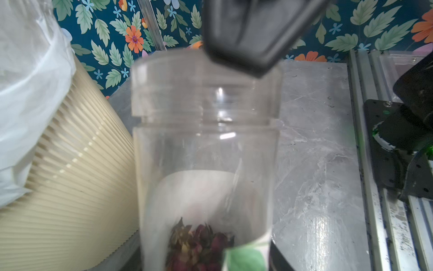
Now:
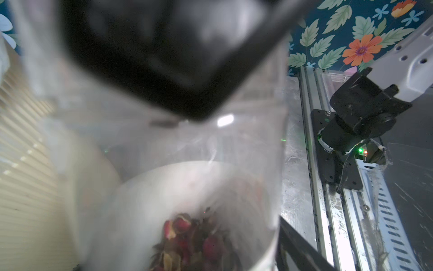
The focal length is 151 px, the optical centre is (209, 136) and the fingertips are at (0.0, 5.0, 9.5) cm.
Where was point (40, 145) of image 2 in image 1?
[97, 138]
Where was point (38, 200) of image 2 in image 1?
[96, 185]
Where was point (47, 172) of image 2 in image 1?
[103, 162]
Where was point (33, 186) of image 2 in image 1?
[92, 173]
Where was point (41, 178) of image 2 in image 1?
[98, 166]
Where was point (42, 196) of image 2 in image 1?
[99, 182]
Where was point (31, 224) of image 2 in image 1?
[92, 204]
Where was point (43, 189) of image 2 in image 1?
[100, 175]
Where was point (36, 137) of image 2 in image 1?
[94, 131]
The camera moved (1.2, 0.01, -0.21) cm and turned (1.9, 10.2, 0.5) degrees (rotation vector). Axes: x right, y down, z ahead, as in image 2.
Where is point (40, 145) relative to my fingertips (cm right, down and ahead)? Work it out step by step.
In image 1: (97, 138)
Lens distortion: small
Without the rotation = (97, 138) rotated by (-1.9, -10.2, -0.5) degrees = (48, 145)
Shift in x = 48 - 40 = 8 px, too small to triangulate
Depth by eye ≈ 15.3 cm
Right of the camera = (x - centre x) × depth / focal length = (40 - 209) × 15.3 / 151 = -17.1 cm
Down from the camera = (y - centre y) × depth / focal length = (145 - 136) × 15.3 / 151 = 0.9 cm
Offset = (right, down, depth) - fingertips = (-17.1, 0.9, 15.3) - (0.0, 5.0, 9.5) = (-17.1, -4.1, 5.8) cm
Between the fingers? no
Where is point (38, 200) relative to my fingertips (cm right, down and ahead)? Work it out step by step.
In image 1: (96, 185)
Lens distortion: small
Without the rotation = (96, 185) rotated by (-1.9, -10.2, -0.5) degrees = (46, 201)
Shift in x = 46 - 38 = 8 px, too small to triangulate
Depth by eye ≈ 15.4 cm
Right of the camera ≈ -17.5 cm
Down from the camera ≈ 6.1 cm
Offset = (right, down, depth) - fingertips = (-17.5, 6.1, 15.4) - (0.0, 5.0, 9.5) = (-17.5, 1.1, 5.9) cm
Between the fingers? no
